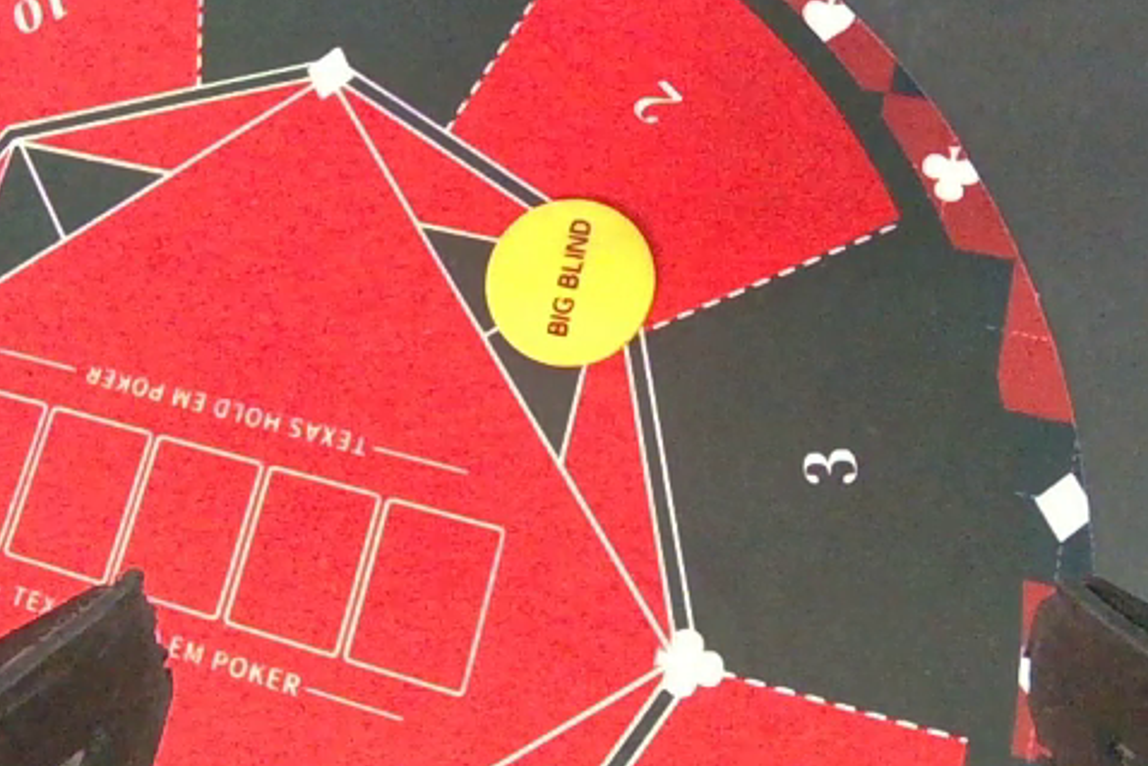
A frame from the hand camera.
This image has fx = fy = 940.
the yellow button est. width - 4.9 cm
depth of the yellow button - 26.9 cm
